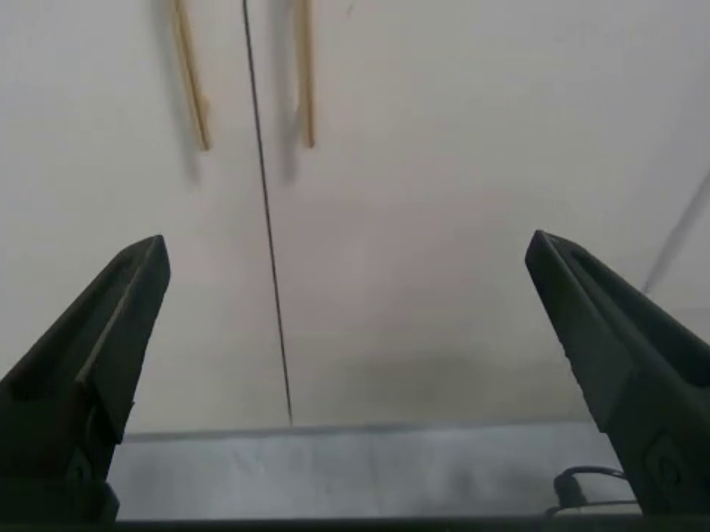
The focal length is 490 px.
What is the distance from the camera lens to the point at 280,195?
395 mm

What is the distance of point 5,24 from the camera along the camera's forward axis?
0.914 feet

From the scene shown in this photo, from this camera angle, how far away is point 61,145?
338 mm

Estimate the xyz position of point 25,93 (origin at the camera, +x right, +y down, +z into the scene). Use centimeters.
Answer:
(-22.5, -11.8, 30.8)

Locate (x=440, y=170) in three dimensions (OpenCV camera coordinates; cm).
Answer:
(6.9, -7.8, 39.9)

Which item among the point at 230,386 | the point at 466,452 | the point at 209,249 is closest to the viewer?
the point at 209,249

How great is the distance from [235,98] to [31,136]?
0.502 feet

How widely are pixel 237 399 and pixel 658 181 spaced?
1.688 ft

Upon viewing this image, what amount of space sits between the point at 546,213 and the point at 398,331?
0.653 ft

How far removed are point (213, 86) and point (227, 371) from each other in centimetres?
34.8

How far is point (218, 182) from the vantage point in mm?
378

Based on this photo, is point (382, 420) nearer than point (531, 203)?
No

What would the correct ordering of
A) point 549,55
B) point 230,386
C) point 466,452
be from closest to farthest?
point 549,55, point 230,386, point 466,452

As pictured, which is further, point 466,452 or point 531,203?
point 466,452

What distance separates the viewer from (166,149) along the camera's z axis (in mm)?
353

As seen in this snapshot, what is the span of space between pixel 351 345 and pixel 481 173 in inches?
9.72

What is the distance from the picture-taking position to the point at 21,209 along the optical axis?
36.9 centimetres

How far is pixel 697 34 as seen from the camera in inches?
13.75

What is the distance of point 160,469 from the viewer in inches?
29.94

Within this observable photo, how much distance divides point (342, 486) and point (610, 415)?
741 mm

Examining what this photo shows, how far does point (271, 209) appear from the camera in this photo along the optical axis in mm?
403

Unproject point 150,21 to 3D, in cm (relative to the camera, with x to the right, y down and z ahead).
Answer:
(-12.9, -15.5, 29.2)
